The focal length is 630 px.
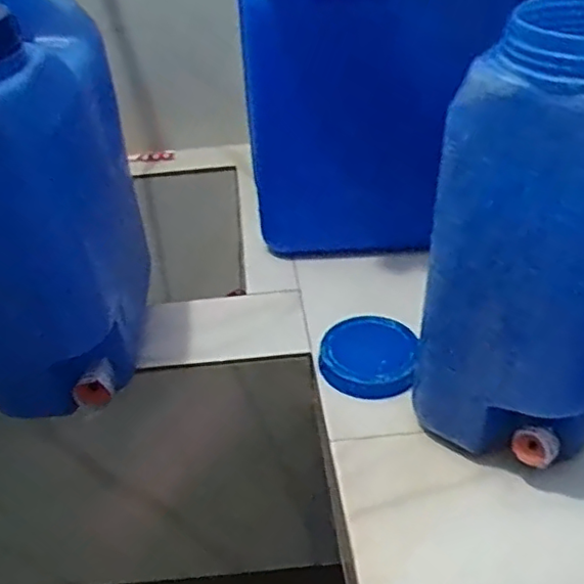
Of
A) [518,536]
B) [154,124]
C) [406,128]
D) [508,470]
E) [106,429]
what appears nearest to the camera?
[518,536]

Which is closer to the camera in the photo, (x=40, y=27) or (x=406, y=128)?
(x=40, y=27)

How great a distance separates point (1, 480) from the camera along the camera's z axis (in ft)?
2.69

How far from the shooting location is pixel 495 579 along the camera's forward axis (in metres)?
0.55

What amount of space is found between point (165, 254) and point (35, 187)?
761mm

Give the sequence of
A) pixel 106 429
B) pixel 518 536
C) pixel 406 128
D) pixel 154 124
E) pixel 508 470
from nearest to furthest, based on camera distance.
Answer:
1. pixel 518 536
2. pixel 508 470
3. pixel 106 429
4. pixel 406 128
5. pixel 154 124

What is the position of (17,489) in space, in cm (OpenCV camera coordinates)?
(-38.5, 27.7, 84.4)

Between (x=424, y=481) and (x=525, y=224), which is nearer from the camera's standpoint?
(x=525, y=224)

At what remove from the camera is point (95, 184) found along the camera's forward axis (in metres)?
0.67

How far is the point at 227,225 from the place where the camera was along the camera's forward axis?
4.532 feet

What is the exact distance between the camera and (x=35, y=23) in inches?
22.84

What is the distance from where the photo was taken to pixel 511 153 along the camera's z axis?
45.7 cm

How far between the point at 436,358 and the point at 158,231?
0.82 meters

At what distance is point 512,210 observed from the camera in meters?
0.48

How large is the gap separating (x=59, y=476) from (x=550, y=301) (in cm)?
67.1

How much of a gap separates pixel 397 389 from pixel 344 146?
386 mm

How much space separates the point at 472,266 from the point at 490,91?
0.14 meters

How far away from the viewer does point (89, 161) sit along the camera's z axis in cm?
63.9

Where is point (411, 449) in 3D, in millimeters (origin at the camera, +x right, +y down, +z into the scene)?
(128, 170, 683)

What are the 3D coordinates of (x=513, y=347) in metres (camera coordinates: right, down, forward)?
(0.185, 0.047, 0.542)

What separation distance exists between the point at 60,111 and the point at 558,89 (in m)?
0.40

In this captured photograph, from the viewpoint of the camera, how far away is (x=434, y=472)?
65.8 centimetres

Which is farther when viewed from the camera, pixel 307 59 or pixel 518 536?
pixel 307 59
